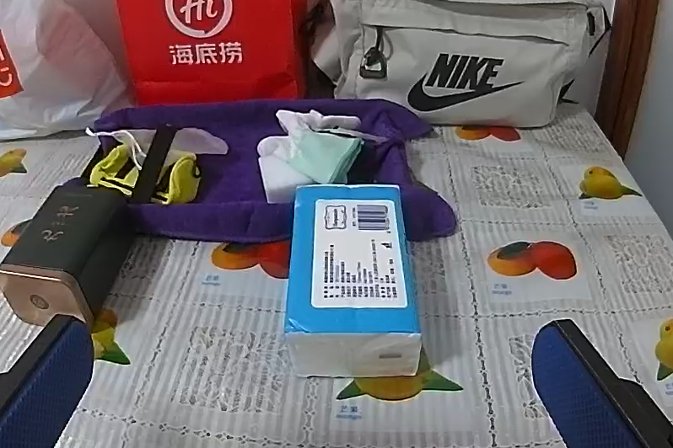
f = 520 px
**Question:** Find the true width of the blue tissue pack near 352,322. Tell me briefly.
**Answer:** Something like 8.7 centimeters.

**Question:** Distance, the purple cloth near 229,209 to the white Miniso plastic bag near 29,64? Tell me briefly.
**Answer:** ~33.7 centimeters

